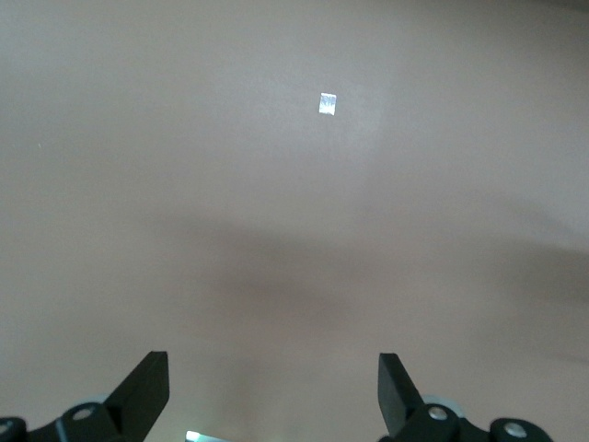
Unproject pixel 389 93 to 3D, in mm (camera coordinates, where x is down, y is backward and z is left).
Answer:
(-203, -550, -143)

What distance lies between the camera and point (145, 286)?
24.69 inches

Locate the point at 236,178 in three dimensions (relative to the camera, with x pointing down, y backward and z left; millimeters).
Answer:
(-76, -583, 99)

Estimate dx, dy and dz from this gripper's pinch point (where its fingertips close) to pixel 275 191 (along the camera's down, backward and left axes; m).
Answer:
(-0.116, -0.422, 0.025)

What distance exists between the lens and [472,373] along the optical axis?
0.646m

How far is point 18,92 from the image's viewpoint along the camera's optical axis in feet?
1.847

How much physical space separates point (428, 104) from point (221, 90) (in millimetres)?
323

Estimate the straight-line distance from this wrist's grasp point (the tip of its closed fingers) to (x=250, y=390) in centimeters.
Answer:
56.5

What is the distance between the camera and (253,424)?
68.1 cm

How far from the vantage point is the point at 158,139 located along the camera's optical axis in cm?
57.3

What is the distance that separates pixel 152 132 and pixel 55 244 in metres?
0.265

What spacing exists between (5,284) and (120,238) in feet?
0.771

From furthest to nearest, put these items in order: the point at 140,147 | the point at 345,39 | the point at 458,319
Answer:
the point at 458,319 > the point at 140,147 > the point at 345,39

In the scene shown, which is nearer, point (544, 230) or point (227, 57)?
point (227, 57)

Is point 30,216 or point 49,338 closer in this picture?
point 30,216

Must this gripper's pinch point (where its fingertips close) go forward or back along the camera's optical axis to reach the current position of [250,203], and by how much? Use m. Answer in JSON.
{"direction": "forward", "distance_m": 0.427}

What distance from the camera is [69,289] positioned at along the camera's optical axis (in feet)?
2.072

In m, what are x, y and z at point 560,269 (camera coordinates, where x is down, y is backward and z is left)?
(0.076, -0.602, -0.449)

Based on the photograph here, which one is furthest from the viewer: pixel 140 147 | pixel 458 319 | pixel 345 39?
pixel 458 319

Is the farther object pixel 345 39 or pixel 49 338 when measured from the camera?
pixel 49 338

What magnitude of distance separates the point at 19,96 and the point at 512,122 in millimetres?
780

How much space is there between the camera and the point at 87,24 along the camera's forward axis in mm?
539

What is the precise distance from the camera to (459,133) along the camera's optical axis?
0.560 meters

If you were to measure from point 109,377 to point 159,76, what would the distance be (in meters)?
0.548

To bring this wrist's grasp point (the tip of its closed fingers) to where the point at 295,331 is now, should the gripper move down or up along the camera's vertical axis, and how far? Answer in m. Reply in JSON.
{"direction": "down", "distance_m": 0.127}

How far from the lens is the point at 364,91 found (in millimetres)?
550

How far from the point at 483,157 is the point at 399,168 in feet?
0.440
